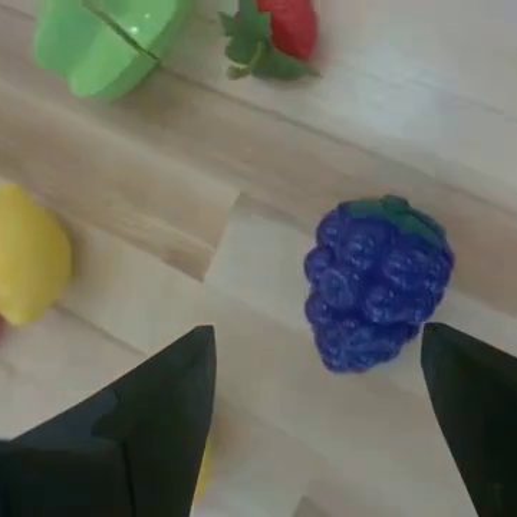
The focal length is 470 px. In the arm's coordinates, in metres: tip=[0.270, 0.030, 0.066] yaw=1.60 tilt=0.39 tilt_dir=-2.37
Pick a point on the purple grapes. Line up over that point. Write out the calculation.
Purple grapes: pixel (379, 282)
Where the gripper would land: (343, 310)
Offset right in the image ≈ 0.010 m
Offset up in the image ≈ 0.009 m
Image right, in the arm's axes = (cos(yaw), sin(yaw)) = (cos(1.60), sin(1.60)) = (-0.029, 1.000)
Image up, in the arm's axes = (-sin(yaw), cos(yaw)) = (-1.000, -0.029)
Move = offset right × image right + offset up × image up = 0.010 × (-0.029, 1.000) + 0.009 × (-1.000, -0.029) = (-0.009, 0.010) m
Target = tip + move = (0.270, 0.030) + (-0.009, 0.010) = (0.261, 0.040) m
Distance to move = √((-0.009)² + 0.010²) = 0.013 m
Lined up already (within 0.02 m)? 0.013 < 0.02, so yes
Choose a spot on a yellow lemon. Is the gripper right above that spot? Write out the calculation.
Yellow lemon: pixel (16, 257)
Where the gripper would land: (343, 310)
Offset right in the image ≈ -0.136 m
Offset up in the image ≈ 0.013 m
Image right, in the arm's axes = (cos(yaw), sin(yaw)) = (cos(1.60), sin(1.60)) = (-0.029, 1.000)
Image up, in the arm's axes = (-sin(yaw), cos(yaw)) = (-1.000, -0.029)
Move = offset right × image right + offset up × image up = -0.136 × (-0.029, 1.000) + 0.013 × (-1.000, -0.029) = (-0.009, -0.136) m
Target = tip + move = (0.270, 0.030) + (-0.009, -0.136) = (0.261, -0.106) m
Distance to move = √((-0.009)² + (-0.136)²) = 0.136 m
Lined up (within 0.02 m)? 0.136 ≥ 0.02, so no
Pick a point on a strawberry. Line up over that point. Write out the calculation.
Strawberry: pixel (277, 29)
Where the gripper would land: (343, 310)
Offset right in the image ≈ -0.026 m
Offset up in the image ≈ 0.094 m
Image right, in the arm's axes = (cos(yaw), sin(yaw)) = (cos(1.60), sin(1.60)) = (-0.029, 1.000)
Image up, in the arm's axes = (-sin(yaw), cos(yaw)) = (-1.000, -0.029)
Move = offset right × image right + offset up × image up = -0.026 × (-0.029, 1.000) + 0.094 × (-1.000, -0.029) = (-0.093, -0.029) m
Target = tip + move = (0.270, 0.030) + (-0.093, -0.029) = (0.177, 0.001) m
Distance to move = √((-0.093)² + (-0.029)²) = 0.097 m
Lined up already (within 0.02 m)? 0.097 ≥ 0.02, so no
